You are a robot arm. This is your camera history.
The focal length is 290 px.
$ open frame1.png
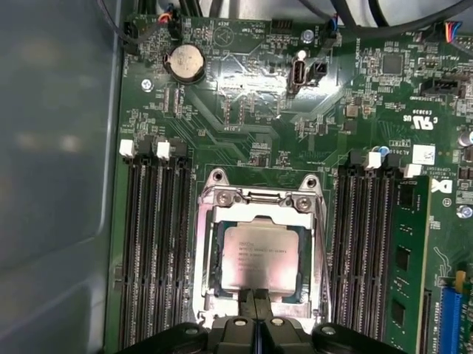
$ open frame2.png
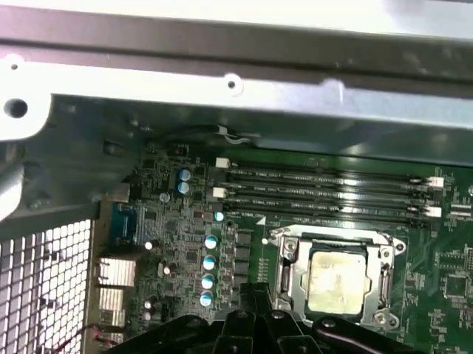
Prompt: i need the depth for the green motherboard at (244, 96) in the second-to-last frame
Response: 17.7 cm

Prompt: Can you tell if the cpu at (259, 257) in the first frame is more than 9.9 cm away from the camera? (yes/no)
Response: Yes

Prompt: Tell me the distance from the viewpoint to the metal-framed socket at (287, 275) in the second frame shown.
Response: 21.3 cm

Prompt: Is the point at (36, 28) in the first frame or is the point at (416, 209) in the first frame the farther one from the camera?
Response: The point at (416, 209) in the first frame

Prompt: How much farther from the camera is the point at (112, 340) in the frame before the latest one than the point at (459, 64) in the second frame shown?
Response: 11.1 cm

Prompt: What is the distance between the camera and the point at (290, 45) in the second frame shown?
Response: 6.6 cm

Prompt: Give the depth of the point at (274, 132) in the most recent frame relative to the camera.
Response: 17.6 cm

